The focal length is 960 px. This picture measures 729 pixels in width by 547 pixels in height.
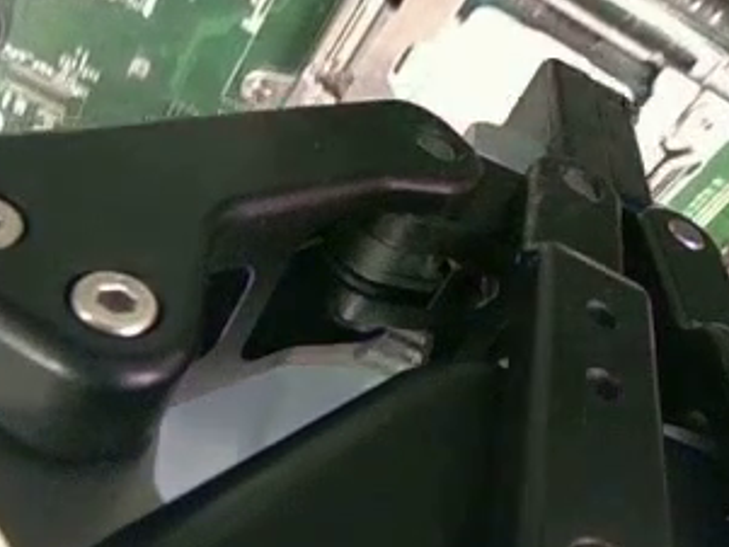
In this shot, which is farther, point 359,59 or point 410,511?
point 359,59

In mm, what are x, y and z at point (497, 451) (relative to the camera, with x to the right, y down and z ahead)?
(11, 15, 81)

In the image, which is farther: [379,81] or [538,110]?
[379,81]

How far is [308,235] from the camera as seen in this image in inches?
4.06

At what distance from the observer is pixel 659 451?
8.0cm

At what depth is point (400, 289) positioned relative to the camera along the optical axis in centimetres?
11.5

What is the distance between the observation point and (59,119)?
23.7 cm

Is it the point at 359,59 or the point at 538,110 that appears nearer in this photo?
the point at 538,110

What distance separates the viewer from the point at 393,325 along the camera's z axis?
115 millimetres

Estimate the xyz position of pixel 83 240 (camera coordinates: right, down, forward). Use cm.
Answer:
(-2.2, -0.3, 8.1)

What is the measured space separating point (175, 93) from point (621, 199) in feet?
0.408

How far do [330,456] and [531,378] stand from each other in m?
0.018

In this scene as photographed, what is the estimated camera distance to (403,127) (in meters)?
0.116

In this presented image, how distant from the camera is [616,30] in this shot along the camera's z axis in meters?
0.186

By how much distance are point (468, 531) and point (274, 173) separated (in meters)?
0.041

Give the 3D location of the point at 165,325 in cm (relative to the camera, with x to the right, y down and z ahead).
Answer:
(-1.5, 0.4, 7.8)

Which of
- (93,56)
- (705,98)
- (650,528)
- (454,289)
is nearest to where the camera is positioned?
(650,528)

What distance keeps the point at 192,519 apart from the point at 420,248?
0.167ft

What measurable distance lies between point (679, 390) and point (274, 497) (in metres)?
0.052

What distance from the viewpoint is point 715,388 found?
0.097 meters

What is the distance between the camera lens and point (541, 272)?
0.097 m

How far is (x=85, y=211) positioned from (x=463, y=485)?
0.038 meters

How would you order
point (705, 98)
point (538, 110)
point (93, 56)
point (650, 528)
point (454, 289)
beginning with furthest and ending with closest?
point (93, 56), point (705, 98), point (538, 110), point (454, 289), point (650, 528)
